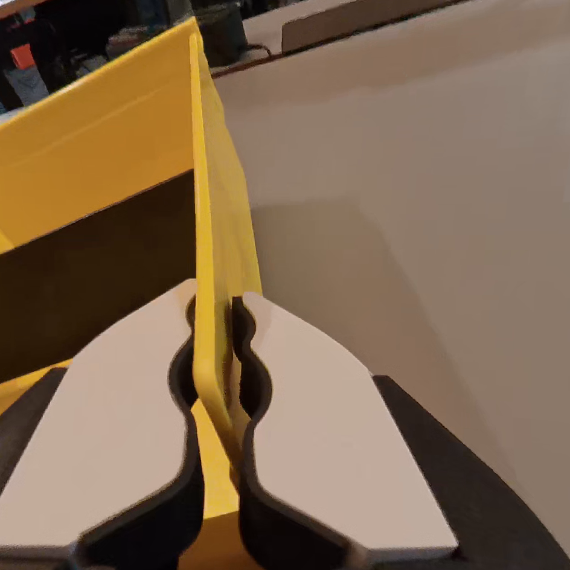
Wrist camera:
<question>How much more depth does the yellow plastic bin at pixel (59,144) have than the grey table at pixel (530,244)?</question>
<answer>~50 millimeters</answer>
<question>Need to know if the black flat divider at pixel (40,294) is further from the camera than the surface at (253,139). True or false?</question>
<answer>false</answer>
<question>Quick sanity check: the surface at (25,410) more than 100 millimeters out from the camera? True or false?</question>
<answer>false</answer>
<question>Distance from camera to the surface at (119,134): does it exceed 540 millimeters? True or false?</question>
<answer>false</answer>
